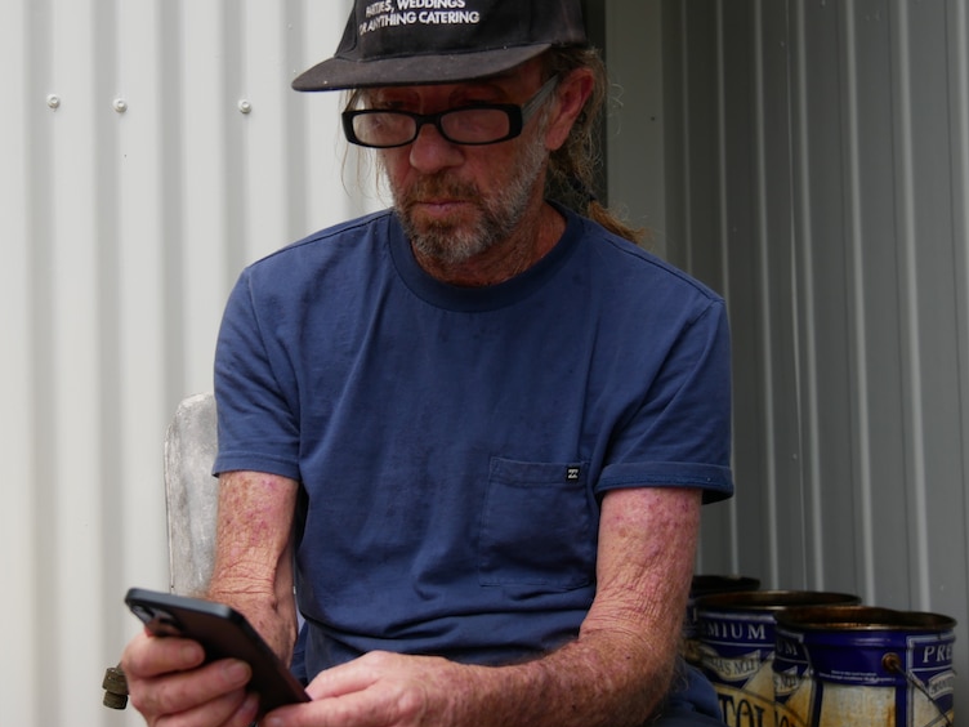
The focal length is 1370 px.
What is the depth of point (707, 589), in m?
3.680
